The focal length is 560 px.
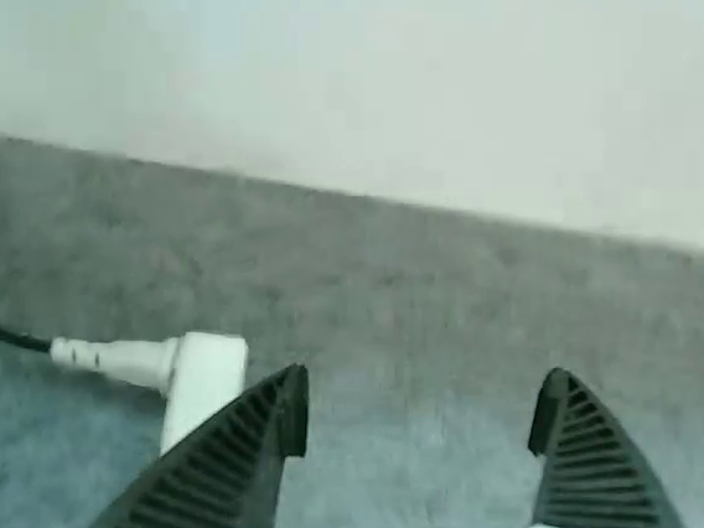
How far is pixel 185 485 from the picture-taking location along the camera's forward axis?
3.46 inches

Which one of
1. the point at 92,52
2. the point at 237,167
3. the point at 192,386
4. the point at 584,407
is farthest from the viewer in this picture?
the point at 237,167

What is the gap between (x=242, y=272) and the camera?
0.245m

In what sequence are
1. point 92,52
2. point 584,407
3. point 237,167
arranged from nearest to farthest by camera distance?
point 584,407, point 92,52, point 237,167

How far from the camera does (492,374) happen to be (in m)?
0.242

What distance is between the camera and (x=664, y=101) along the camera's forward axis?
0.234 metres

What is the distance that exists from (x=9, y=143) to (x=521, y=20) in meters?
0.228

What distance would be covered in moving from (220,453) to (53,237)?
0.178 metres

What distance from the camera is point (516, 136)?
0.254 metres

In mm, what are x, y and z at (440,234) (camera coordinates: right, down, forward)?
(45, -15, 282)

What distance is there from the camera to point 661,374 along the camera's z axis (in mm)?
261

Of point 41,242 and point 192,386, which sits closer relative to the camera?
point 192,386

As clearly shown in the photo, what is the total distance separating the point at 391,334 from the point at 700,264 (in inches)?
7.61

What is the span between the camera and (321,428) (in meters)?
0.212

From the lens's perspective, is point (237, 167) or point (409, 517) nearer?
point (409, 517)

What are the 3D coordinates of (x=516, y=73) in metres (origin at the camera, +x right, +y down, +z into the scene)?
(0.067, -0.078, 0.228)

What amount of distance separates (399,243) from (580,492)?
19.3cm

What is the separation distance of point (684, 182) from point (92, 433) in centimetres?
28.1

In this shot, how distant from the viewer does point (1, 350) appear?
20.5 cm

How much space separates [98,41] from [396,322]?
0.545 feet

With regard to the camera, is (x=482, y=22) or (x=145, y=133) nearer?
(x=482, y=22)

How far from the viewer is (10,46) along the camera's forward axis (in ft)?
0.741

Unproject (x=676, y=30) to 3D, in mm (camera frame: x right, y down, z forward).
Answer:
(121, -88, 208)
